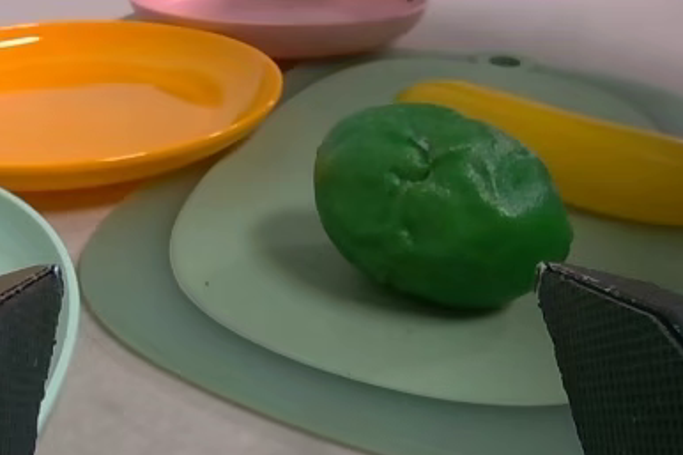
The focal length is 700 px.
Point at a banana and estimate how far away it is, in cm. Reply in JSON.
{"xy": [613, 170], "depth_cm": 23.5}
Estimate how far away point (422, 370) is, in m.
0.172
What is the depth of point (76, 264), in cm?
21.3
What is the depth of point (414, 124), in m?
0.182
